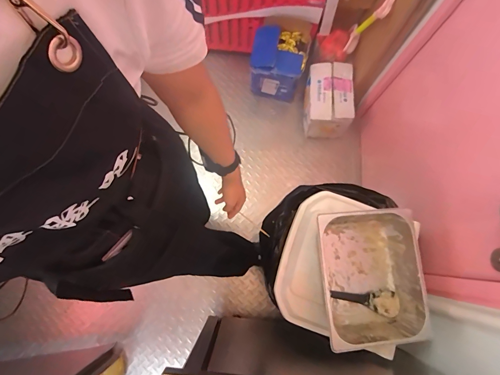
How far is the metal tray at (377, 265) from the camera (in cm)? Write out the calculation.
Edge pixels: (390, 209), (390, 359)
Actual size ~ 40.3 cm
Size in the image = 359 - 209 = 150 px
Focal length ~ 280 px
Depth = focal length * actual size / size in the image = 280 * 40.3 / 150 = 75.2 cm
